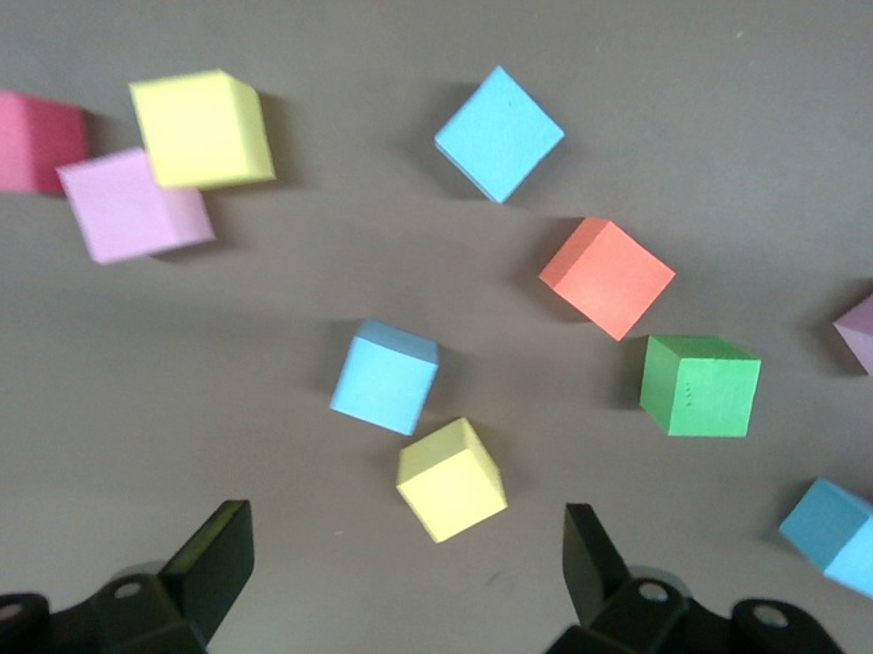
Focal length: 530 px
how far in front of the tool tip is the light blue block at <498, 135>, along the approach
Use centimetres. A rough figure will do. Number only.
19
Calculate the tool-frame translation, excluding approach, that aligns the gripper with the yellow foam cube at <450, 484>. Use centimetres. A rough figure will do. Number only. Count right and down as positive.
(+2, +8)
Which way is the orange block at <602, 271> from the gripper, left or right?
right
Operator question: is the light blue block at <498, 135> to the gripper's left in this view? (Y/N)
N
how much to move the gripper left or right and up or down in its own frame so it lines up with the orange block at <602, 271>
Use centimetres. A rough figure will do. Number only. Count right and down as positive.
(+12, -9)
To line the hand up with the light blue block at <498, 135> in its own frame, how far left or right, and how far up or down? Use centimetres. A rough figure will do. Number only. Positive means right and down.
(+5, -17)
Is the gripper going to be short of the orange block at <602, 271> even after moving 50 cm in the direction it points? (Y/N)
N
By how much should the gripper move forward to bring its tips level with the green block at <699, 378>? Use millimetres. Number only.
222
